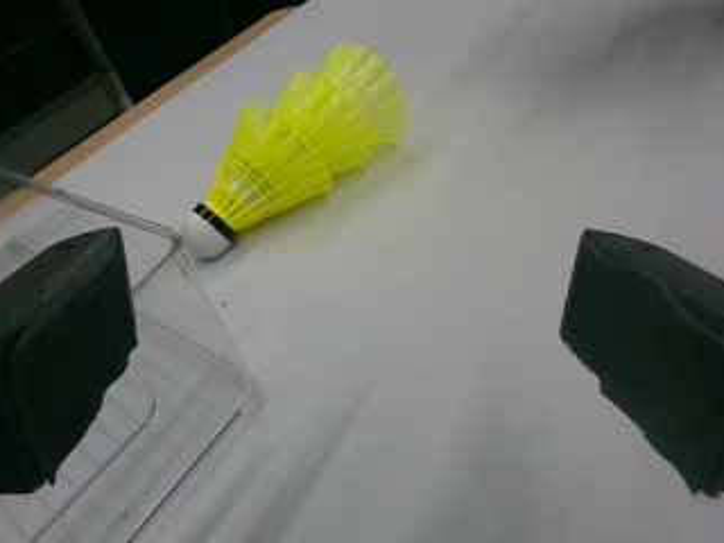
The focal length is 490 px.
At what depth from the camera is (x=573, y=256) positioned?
215 millimetres

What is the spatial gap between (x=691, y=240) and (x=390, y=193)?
0.14 m

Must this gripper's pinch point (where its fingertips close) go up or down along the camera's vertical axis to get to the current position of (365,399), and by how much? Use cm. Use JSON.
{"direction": "down", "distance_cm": 4.5}

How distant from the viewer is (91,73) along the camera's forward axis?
5.050ft

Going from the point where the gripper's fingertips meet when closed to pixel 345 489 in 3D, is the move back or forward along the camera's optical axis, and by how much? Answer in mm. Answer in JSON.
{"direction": "forward", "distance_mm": 48}

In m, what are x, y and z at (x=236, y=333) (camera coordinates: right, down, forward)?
(-0.057, 0.028, 0.219)

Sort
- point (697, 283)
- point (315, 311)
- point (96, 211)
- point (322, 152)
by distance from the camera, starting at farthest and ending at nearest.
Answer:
1. point (322, 152)
2. point (315, 311)
3. point (96, 211)
4. point (697, 283)

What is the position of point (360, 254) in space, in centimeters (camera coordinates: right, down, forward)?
(-0.1, -0.8, 24.2)

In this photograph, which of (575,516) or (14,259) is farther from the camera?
(14,259)

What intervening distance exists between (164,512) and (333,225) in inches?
6.18

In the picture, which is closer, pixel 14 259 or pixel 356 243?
pixel 356 243

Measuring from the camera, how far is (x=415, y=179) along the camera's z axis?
279 mm

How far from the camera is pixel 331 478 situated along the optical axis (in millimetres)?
163

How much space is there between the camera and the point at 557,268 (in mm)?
212

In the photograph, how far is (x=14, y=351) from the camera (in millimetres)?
59

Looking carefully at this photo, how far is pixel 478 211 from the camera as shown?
24.8cm

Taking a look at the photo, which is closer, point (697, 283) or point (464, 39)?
point (697, 283)

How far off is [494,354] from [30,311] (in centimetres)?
15.8

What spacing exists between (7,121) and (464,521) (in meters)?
1.76

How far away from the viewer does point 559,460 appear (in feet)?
0.51

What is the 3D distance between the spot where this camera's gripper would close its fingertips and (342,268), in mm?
126

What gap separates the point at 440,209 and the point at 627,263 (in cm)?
17.5

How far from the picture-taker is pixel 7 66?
1361 mm

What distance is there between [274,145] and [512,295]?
0.14 m

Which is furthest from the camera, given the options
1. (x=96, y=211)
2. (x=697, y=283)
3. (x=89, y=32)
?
(x=89, y=32)

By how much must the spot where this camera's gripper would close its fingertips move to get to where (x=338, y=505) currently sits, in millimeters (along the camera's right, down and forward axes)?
(-7, 73, 44)

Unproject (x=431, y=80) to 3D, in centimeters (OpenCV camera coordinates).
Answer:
(5.0, -14.1, 36.7)
